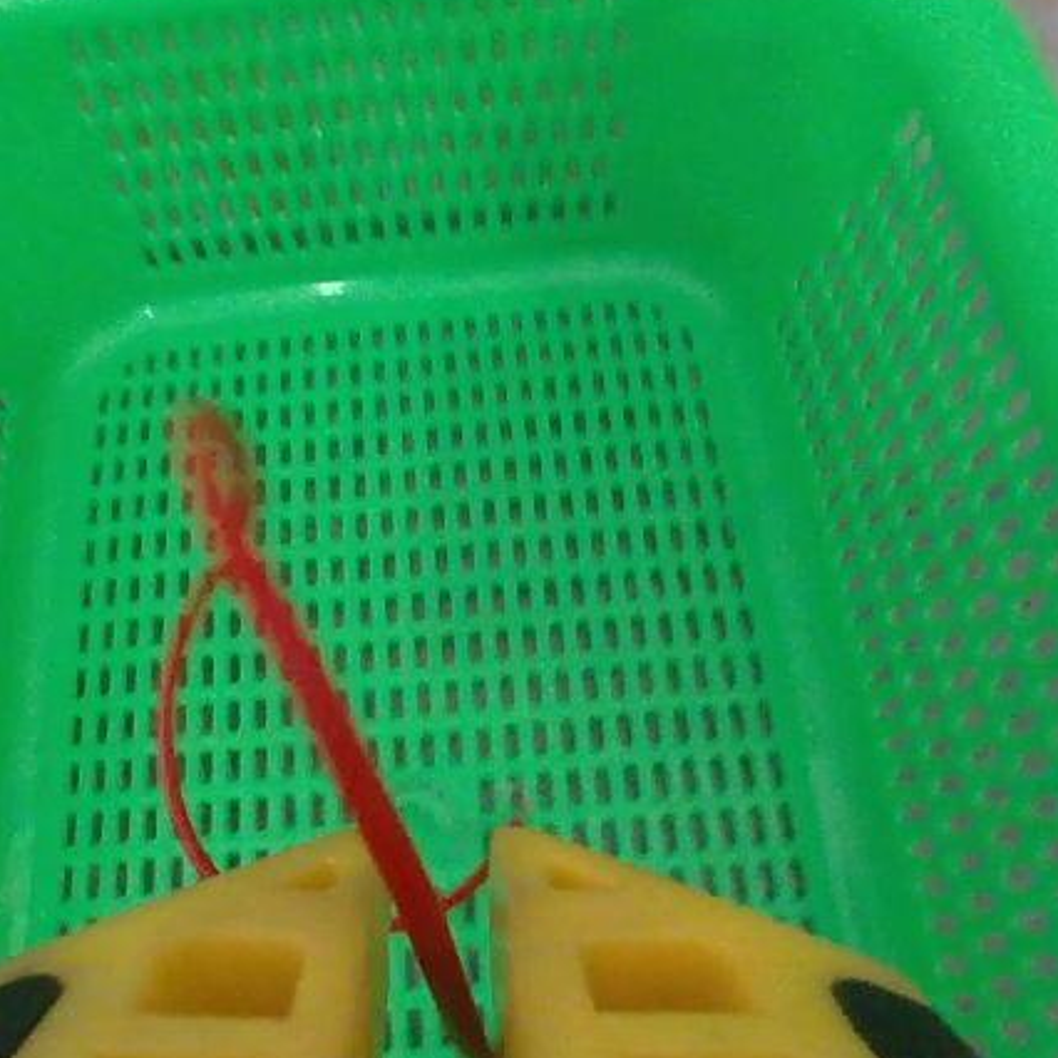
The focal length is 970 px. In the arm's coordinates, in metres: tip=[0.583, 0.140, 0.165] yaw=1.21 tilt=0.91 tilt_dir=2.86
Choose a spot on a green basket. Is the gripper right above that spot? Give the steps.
Green basket: at (659, 294)
Where the gripper would land: (507, 933)
Error right in the picture ≈ 0.047 m
Error up in the picture ≈ 0.163 m
Picture right, in the arm's axes = (cos(yaw), sin(yaw)) = (cos(1.21), sin(1.21)) = (0.353, 0.936)
Picture up, in the arm's axes = (-sin(yaw), cos(yaw)) = (-0.936, 0.353)
Move = error right * picture right + error up * picture up = 0.047 * (0.353, 0.936) + 0.163 * (-0.936, 0.353) = (-0.136, 0.102) m
New position = tip + move = (0.583, 0.140) + (-0.136, 0.102) = (0.447, 0.242) m
Distance to move = sqrt((-0.136)^2 + 0.102^2) = 0.170 m
Lined up (within 0.02 m)? 0.170 >= 0.02, so no
